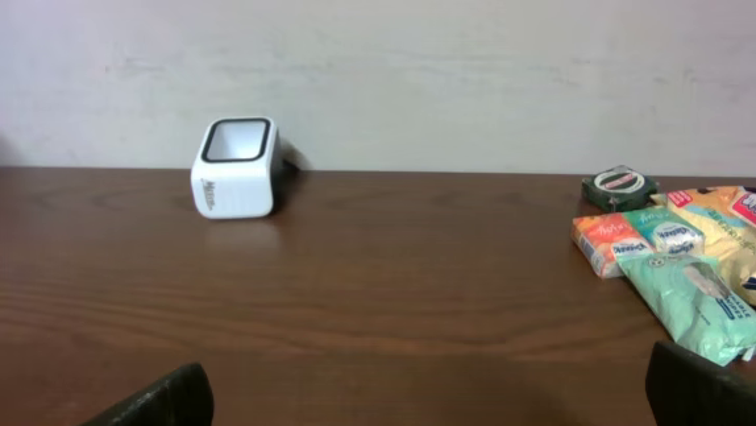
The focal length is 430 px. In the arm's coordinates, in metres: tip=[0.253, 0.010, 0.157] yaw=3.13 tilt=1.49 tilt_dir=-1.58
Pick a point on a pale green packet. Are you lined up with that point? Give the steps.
Pale green packet: at (713, 323)
Where the gripper would land if it went straight down: below the picture
Gap right in the picture ≈ 0.209 m
Gap up in the picture ≈ 0.169 m
Picture right, in the arm's axes = (cos(yaw), sin(yaw)) = (cos(3.13), sin(3.13)) = (-1.000, 0.012)
Picture up, in the arm's axes = (-sin(yaw), cos(yaw)) = (-0.012, -1.000)
Move = gap right × picture right + gap up × picture up = 0.209 × (-1.000, 0.012) + 0.169 × (-0.012, -1.000) = (-0.211, -0.166) m
New position = tip + move = (0.253, 0.010) + (-0.211, -0.166) = (0.042, -0.156) m
Distance to move = √((-0.211)² + (-0.166)²) = 0.268 m
Lined up (within 0.02 m)? 0.268 ≥ 0.02, so no
